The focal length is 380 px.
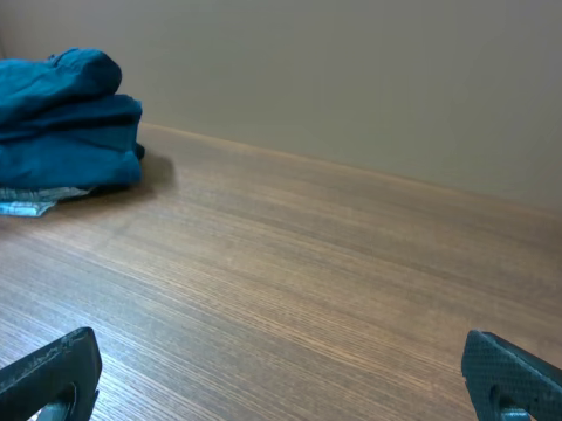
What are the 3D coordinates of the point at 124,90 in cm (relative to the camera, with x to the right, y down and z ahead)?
(-31.9, -24.6, 78.2)

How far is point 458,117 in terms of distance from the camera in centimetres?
53.3

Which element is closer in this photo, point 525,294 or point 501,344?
point 501,344

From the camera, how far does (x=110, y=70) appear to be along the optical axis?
0.510 meters

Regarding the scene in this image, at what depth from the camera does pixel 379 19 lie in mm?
521

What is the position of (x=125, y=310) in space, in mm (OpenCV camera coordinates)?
(-138, 89, 342)

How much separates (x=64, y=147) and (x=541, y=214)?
64.1cm

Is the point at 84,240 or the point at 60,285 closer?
the point at 60,285

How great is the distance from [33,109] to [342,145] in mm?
434

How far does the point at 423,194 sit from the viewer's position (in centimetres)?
55.9

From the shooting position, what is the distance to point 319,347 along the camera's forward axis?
315 mm

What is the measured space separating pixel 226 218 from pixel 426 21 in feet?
1.219

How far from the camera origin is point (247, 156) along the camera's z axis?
65.6 centimetres

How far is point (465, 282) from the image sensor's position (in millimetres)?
392

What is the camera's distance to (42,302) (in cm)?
34.7

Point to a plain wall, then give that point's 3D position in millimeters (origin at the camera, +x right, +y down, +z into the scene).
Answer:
(389,81), at (160, -190, 552)

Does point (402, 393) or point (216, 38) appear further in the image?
point (216, 38)

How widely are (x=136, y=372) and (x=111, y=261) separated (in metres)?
0.149
